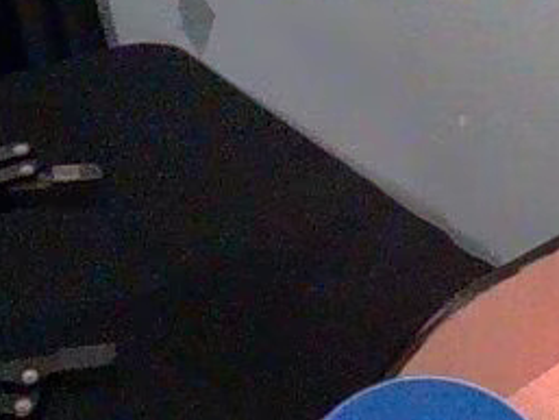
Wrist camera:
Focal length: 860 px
The distance between the lens and the point at (438, 53) is 483mm.
The distance between the lens and the point at (446, 218) is 533mm.
The distance between the lens and the point at (196, 303) is 495mm.
The distance between the lens and the point at (3, 292) is 523mm.
